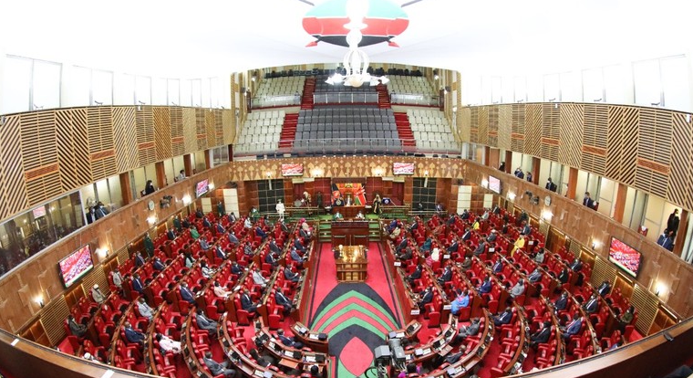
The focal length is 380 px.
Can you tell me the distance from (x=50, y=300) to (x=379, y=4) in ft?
31.4

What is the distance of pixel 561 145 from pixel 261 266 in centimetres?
1069

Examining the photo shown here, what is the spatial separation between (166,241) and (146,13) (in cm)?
860

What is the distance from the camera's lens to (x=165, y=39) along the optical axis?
1002 centimetres

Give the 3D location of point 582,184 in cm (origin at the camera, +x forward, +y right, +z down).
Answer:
(1351, 828, -14)

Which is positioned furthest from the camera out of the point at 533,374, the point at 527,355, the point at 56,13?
the point at 527,355

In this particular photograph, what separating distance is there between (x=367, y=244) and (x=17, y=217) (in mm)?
11502

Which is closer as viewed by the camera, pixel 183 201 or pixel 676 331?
pixel 676 331

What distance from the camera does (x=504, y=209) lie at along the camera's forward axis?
59.9 feet

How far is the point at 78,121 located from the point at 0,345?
584 centimetres

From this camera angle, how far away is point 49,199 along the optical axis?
8388 millimetres

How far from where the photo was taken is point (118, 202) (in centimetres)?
1325

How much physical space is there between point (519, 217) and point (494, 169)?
2.39m

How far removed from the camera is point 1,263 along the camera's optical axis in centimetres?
772

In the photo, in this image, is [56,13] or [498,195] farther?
[498,195]

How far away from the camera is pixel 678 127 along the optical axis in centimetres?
792

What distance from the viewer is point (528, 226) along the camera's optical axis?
48.9ft

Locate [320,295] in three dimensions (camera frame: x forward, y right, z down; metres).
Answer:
(12.19, -0.84, 3.40)

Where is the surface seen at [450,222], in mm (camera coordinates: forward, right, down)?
(17682, 4818, 1540)

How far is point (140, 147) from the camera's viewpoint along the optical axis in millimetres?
12250

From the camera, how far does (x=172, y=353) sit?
8.09 metres

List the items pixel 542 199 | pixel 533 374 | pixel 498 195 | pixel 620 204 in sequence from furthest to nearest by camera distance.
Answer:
pixel 498 195
pixel 542 199
pixel 620 204
pixel 533 374

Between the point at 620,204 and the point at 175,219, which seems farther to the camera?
the point at 175,219
